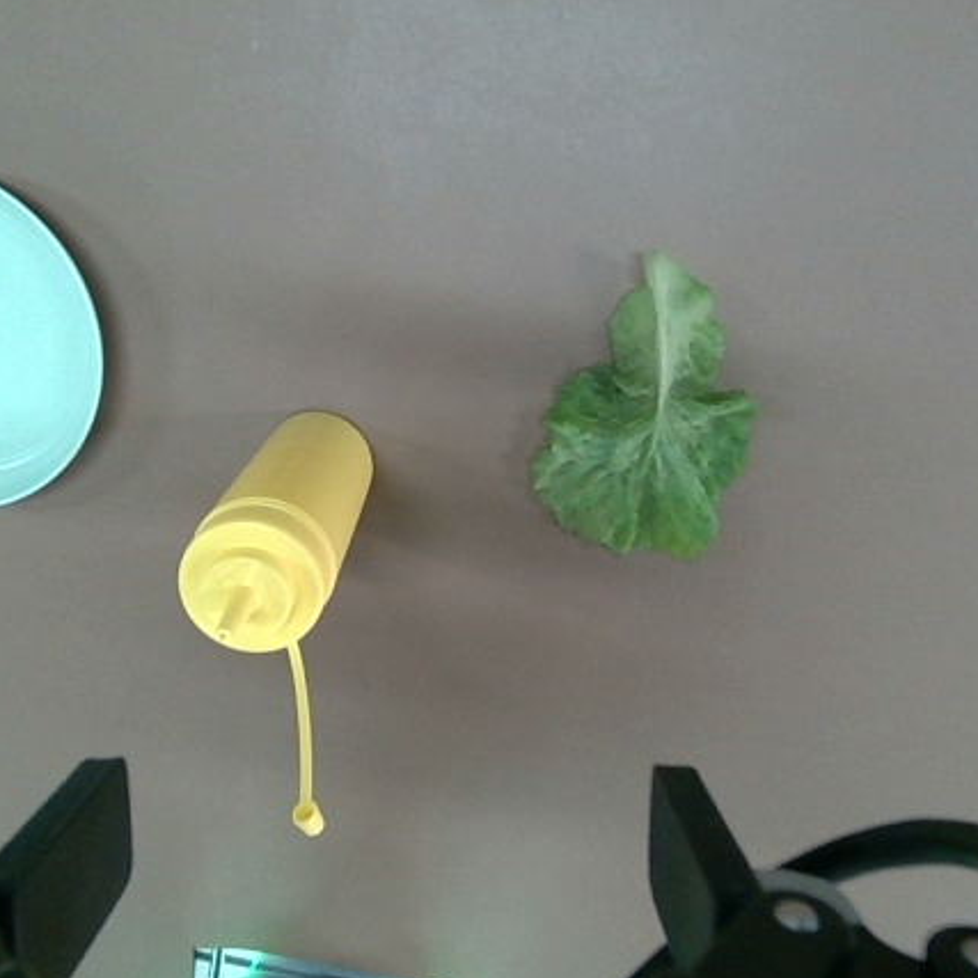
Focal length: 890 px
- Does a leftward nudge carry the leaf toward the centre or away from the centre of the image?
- toward the centre
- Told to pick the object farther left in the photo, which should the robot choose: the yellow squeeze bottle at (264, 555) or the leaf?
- the yellow squeeze bottle
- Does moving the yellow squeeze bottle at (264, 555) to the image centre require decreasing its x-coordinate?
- no
